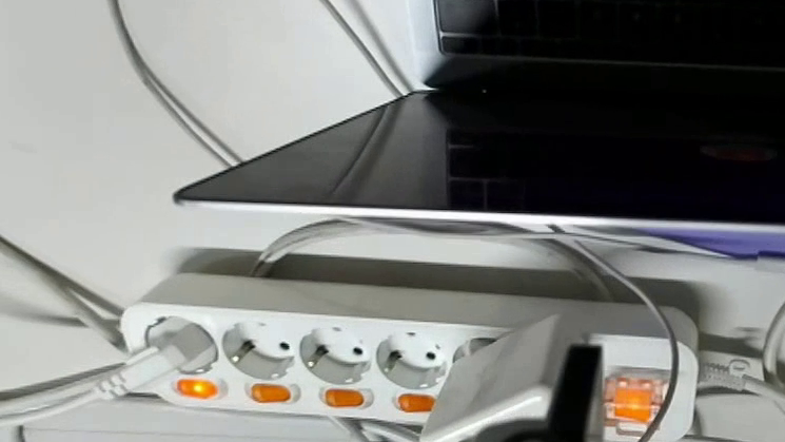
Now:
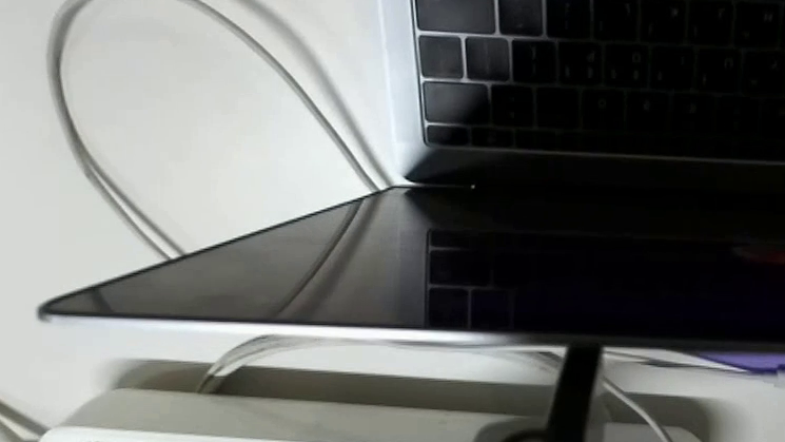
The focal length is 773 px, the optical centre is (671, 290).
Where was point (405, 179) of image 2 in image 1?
[424, 85]
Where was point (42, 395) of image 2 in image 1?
[116, 279]
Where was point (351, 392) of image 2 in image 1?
[384, 277]
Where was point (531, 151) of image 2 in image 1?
[535, 58]
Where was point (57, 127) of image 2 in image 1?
[117, 39]
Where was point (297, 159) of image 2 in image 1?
[328, 67]
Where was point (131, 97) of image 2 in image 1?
[180, 12]
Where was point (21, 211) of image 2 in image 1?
[90, 115]
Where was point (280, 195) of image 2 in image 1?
[315, 100]
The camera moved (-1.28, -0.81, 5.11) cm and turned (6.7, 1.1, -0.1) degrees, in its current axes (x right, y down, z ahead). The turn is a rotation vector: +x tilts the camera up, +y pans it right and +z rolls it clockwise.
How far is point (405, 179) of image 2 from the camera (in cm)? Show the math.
Same point in image 1: (424, 85)
Lens distortion: small
Corrected for the turn = (424, 85) rotated by (-6.7, -1.1, 0.1) degrees = (414, 178)
Shift in x = 414 - 405 = 9 px, too small to triangulate
Depth by eye: about 34.4 cm
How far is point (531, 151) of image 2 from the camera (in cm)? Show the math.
Same point in image 1: (535, 58)
Lens distortion: small
Corrected for the turn = (535, 58) rotated by (-6.7, -1.1, 0.1) degrees = (524, 153)
Shift in x = 524 - 531 = -7 px, too small to triangulate
Depth by eye: about 33.3 cm
